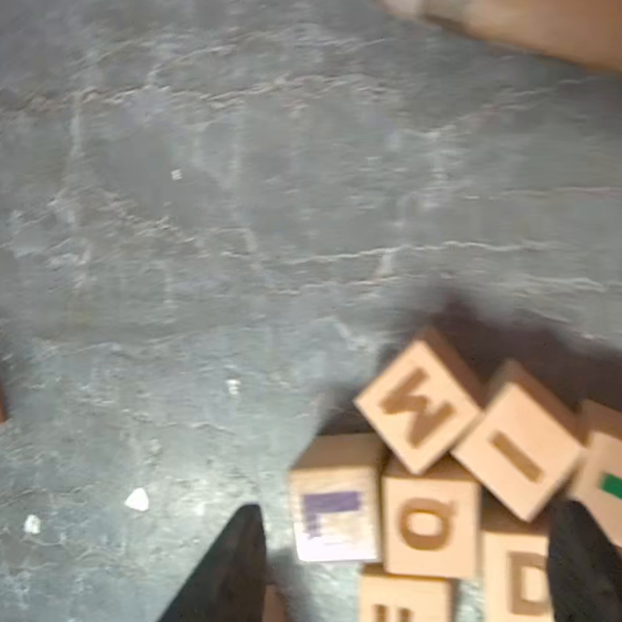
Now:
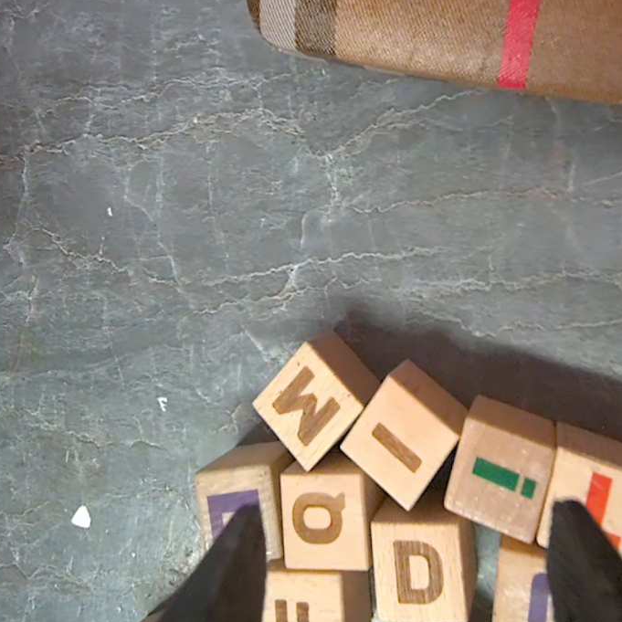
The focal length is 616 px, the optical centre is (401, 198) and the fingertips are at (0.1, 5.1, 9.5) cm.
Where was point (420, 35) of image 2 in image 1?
[572, 14]
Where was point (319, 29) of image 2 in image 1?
out of view
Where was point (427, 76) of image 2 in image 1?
[567, 58]
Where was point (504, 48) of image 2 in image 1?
out of view
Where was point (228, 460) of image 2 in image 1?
[320, 456]
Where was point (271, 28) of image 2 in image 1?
out of view
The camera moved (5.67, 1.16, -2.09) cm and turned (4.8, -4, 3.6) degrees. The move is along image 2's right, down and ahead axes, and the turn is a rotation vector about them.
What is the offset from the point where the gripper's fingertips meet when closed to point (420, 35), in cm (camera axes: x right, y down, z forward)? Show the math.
Match in image 1: (572, 14)
Lens distortion: small
Without the rotation = (572, 14) rotated by (-4.8, 4, -3.6) degrees = (605, 54)
Shift in x = 605 - 420 = 185 px
Pixels from centre = 605 - 401 = 204 px
Depth = (focal length * move right - pixels from centre * move ahead) / shift = (616 * 5.67 - 204 * (-2.09)) / 185 = (3492.72 - (-426.36)) / 185 = 3919.08 / 185 = 21.2 cm
Right of the camera ≈ 0.7 cm
Down from the camera ≈ -5.2 cm
From the fingertips = (right, down, depth) - fingertips = (0.7, -5.2, 21.2) - (0.1, 5.1, 9.5) = (0.6, -10.3, 11.7) cm
If I closed now, would that point be between the fingertips? no
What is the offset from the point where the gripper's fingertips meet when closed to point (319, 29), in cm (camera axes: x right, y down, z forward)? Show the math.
Match in image 1: out of view, so can't triangulate
Estimated depth ≈ 22.4 cm
Right of the camera ≈ -3.0 cm
Down from the camera ≈ -5.7 cm
From the fingertips = (right, down, depth) - fingertips = (-3.0, -5.7, 22.4) - (0.1, 5.1, 9.5) = (-3.1, -10.8, 12.9) cm
If I closed now, would that point be between the fingertips? no
